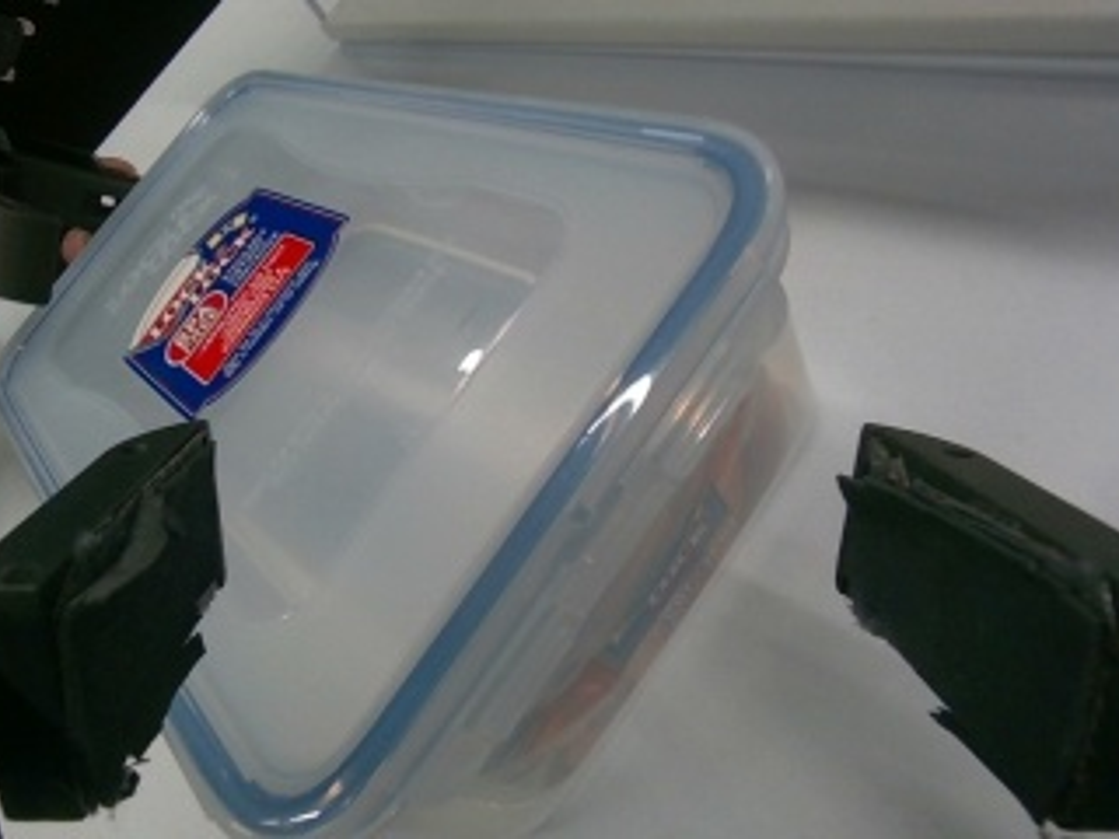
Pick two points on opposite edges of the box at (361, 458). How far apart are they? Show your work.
Physical size ~ 12.4 cm
Edge pixels: (171, 742), (594, 112)
Apparent size = sqrt((594 - 171)**2 + (742 - 112)**2) = 759 px
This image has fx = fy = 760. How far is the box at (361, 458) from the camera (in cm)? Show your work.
Distance from the camera = focal length * physical size / apparent size = 760 * 12.4 / 759 = 12.4 cm
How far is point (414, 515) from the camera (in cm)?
11.1
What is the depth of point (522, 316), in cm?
12.0
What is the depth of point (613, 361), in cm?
10.9
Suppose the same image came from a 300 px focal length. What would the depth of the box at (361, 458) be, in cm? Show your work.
Distance from the camera = focal length * physical size / apparent size = 300 * 12.4 / 759 = 4.9 cm
